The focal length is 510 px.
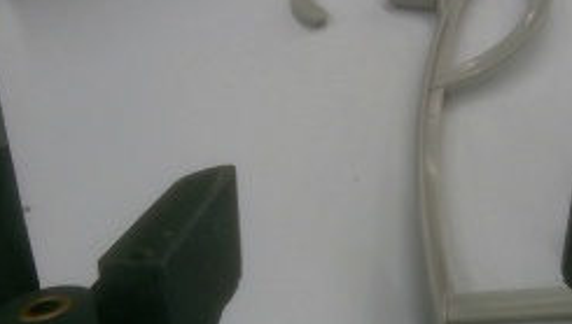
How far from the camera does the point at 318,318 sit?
0.582ft

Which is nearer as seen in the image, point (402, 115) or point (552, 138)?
point (552, 138)

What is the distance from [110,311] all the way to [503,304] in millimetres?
135

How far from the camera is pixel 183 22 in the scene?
11.41 inches

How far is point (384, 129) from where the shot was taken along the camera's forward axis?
0.217m

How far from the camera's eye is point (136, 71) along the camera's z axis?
27.5 cm

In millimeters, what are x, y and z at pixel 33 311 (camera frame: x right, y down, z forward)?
(-32, 20, 71)

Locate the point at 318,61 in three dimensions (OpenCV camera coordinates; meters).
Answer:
(0.017, -0.049, 0.249)

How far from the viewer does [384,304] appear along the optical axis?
0.174 meters

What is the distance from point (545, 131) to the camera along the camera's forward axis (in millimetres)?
198

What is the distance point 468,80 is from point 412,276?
0.094 metres

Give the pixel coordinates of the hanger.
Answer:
(433, 164)

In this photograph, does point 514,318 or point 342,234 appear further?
point 342,234

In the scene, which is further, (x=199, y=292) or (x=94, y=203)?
(x=94, y=203)

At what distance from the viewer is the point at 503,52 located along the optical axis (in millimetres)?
221

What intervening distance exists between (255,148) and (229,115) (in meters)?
0.025

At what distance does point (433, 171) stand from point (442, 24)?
81 millimetres

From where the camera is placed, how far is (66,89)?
0.278 meters
